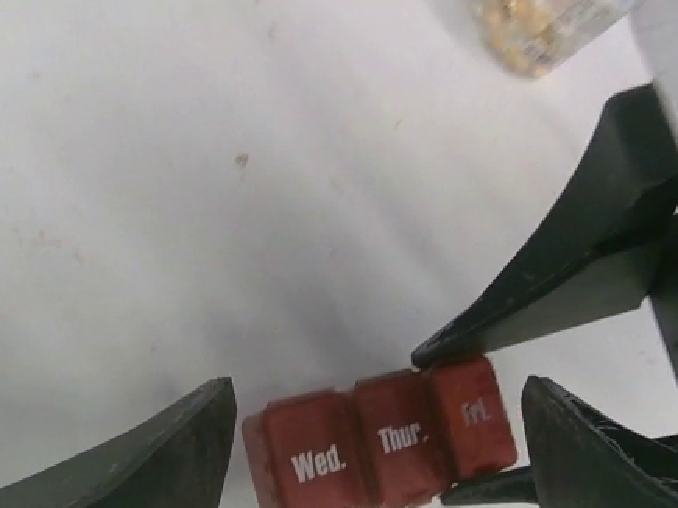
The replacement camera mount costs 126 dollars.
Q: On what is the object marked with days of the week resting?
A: The object marked with days of the week is resting on a white surface.
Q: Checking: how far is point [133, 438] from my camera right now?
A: 10.7 centimeters
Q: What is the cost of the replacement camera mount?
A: The replacement camera mount costs 126 dollars.
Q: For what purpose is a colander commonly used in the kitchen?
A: A colander is commonly used to drain water from foods such as cooked pasta or washed vegetables.
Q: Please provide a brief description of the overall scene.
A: Black gripper fingers are positioned around a dark red container whose visible compartments are labelled "Wed.", "Thur." and "Fri." in white. The container lies on a white surface with a few small marks. A clear container with yellowish contents is partly visible near the top right.
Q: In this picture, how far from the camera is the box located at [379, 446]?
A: 17.8 centimeters
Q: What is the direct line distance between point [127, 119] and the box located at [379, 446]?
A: 13.4 centimeters
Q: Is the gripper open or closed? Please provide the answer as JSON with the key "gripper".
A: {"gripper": "open"}
